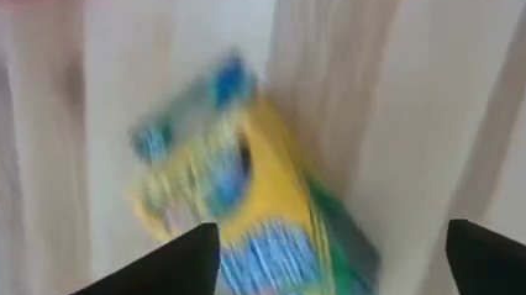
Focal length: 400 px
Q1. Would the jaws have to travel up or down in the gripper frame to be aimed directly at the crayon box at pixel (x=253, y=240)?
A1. Move down.

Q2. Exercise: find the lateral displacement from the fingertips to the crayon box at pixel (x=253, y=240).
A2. Estimate: 0.026 metres left.

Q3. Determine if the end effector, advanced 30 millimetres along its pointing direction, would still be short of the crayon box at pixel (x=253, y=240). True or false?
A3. true

